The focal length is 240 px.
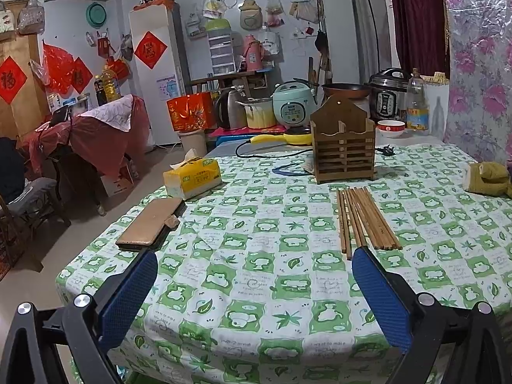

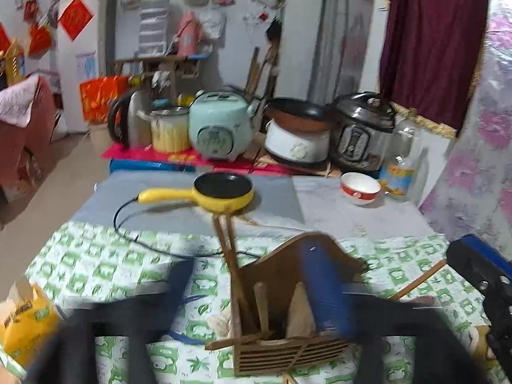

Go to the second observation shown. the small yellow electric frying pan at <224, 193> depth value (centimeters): 57.1
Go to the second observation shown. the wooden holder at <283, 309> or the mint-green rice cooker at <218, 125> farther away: mint-green rice cooker
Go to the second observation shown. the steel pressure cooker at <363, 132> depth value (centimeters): 73.9
